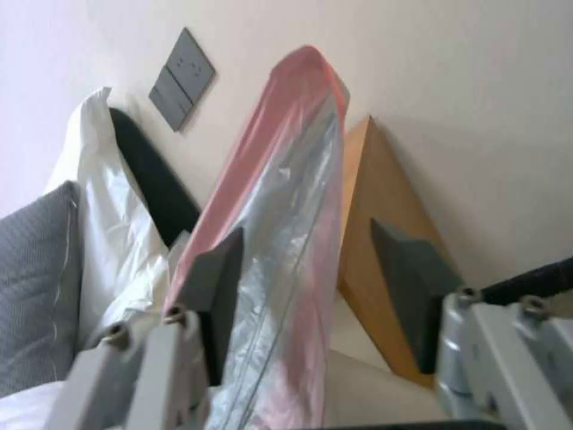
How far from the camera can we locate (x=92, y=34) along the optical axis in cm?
64.5

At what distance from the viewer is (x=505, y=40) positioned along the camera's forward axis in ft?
1.423

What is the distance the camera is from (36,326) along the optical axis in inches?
21.15

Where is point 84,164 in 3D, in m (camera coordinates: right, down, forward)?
(-0.451, -0.087, 0.642)

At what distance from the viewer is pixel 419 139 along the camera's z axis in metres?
0.535

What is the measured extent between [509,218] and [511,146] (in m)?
0.118

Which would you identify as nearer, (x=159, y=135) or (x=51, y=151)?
(x=159, y=135)

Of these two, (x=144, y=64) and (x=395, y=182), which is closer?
(x=395, y=182)

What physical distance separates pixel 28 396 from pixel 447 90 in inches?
29.69

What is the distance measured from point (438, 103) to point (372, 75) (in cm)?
11.8

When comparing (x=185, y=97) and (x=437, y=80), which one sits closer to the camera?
(x=437, y=80)

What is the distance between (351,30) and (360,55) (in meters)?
0.034

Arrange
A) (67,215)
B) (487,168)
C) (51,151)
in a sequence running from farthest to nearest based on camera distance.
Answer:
(51,151) > (67,215) > (487,168)

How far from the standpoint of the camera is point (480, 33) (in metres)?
0.439

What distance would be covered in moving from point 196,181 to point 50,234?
12.28 inches

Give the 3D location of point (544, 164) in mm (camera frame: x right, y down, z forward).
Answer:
(440, -67, 492)

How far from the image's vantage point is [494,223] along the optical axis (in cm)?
56.6

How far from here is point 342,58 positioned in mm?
514

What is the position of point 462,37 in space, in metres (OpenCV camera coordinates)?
(0.274, -0.209, 0.448)

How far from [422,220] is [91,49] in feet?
2.561

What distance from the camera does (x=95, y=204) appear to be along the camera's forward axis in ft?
2.116

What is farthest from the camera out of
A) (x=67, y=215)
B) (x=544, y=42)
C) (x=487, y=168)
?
(x=67, y=215)

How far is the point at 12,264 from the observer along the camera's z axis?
0.553m
